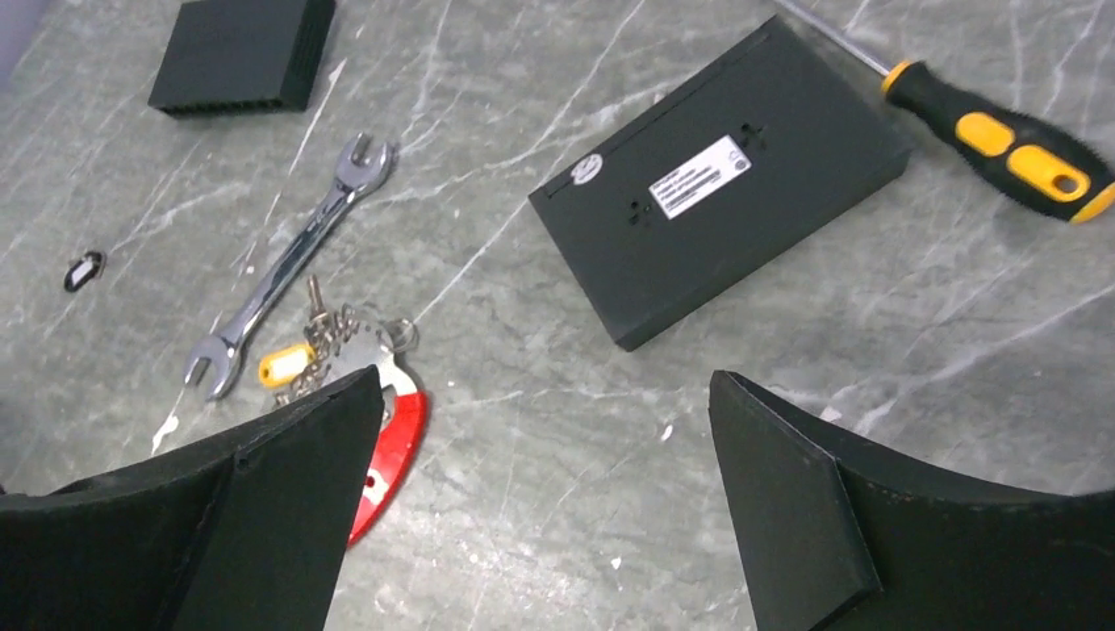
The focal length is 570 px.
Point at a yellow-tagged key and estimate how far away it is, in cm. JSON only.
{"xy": [284, 364], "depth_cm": 38.1}
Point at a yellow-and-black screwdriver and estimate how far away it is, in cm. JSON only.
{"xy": [1035, 163], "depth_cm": 22.7}
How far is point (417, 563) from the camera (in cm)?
31.5
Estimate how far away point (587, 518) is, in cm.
28.6
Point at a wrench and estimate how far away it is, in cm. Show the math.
Location: (362, 171)
Edges: (212, 367), (370, 156)
Size in pixels = √((370 − 212)² + (367 − 156)²) = 264 px
Physical size ≈ 18.8 cm
Depth = focal length × physical size ÷ size in pixels = 570 × 18.8 ÷ 264 = 40.6 cm
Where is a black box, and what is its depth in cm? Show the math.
Location: (760, 150)
Edges: (572, 271), (849, 87)
Size in pixels = √((849 − 572)² + (271 − 87)²) = 333 px
Physical size ≈ 15.6 cm
Depth = focal length × physical size ÷ size in pixels = 570 × 15.6 ÷ 333 = 26.7 cm
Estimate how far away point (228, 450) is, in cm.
9.3
